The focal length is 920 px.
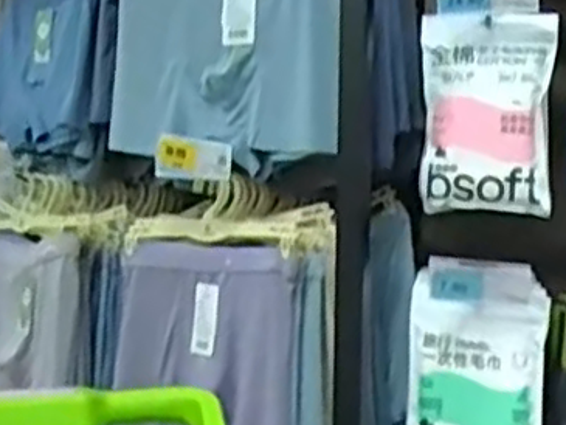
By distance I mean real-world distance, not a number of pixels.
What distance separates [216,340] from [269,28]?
0.380m

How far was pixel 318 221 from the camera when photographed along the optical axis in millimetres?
1097

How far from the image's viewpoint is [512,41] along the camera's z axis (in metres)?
1.005

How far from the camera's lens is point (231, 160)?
1106 millimetres

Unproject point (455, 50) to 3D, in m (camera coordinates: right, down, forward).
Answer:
(0.190, -0.179, 1.009)

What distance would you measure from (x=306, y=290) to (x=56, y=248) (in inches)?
17.40

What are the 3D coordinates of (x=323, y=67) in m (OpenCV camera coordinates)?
(0.046, -0.166, 1.048)

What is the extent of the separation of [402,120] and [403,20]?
145 mm

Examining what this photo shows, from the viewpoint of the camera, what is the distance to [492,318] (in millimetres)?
1002

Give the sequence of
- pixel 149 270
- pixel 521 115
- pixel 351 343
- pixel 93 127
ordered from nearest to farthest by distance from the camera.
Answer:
1. pixel 521 115
2. pixel 351 343
3. pixel 149 270
4. pixel 93 127

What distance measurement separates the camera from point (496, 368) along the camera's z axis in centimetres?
99.3

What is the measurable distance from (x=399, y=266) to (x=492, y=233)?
17.5 cm

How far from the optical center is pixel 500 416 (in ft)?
3.217

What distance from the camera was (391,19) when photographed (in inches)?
45.89

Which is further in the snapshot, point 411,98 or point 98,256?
point 98,256

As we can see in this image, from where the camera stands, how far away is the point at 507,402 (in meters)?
0.980

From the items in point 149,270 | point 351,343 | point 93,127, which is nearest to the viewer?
point 351,343

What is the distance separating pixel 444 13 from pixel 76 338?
2.174ft

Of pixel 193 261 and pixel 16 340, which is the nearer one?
pixel 193 261

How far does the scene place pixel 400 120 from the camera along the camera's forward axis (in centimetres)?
116.4

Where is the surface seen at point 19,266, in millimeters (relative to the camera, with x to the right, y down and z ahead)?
(-399, 81, 1413)

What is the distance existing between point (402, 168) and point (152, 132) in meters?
0.324

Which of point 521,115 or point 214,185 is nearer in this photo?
point 521,115
